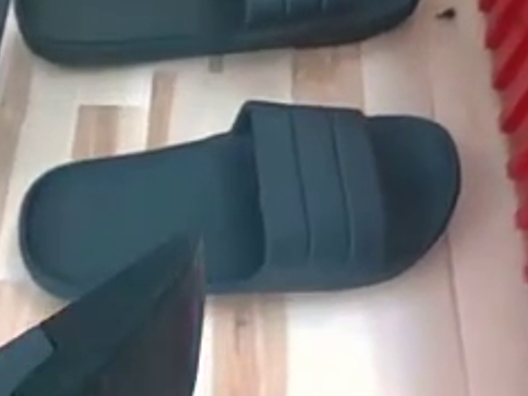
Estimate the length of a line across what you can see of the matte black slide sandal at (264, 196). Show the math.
Actual span ≈ 23.1 cm
Endpoints: (24, 202), (456, 193)
Span in the image = √((456 − 24)² + (202 − 193)²) = 432 px
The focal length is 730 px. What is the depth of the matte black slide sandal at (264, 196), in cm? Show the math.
Distance = focal length × actual span ÷ span in the image = 730 × 23.1 ÷ 432 = 39.0 cm
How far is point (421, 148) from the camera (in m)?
0.411
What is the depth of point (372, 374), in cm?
37.6
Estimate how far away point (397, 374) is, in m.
0.377
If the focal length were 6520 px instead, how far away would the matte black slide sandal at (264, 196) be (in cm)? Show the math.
Distance = focal length × actual span ÷ span in the image = 6520 × 23.1 ÷ 432 = 348.6 cm
